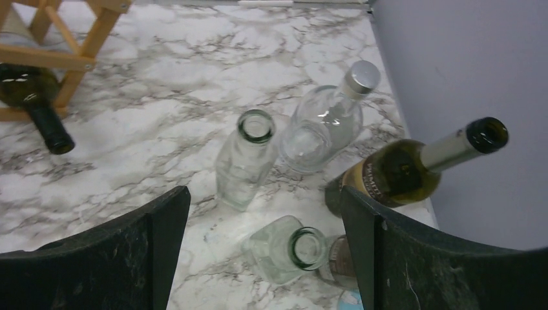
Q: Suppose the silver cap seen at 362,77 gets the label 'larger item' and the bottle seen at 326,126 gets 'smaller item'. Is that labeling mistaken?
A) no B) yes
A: B) yes
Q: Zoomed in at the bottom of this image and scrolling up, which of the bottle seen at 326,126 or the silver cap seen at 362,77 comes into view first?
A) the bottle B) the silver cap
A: A) the bottle
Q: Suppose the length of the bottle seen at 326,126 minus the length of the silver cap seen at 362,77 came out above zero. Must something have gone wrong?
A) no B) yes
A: A) no
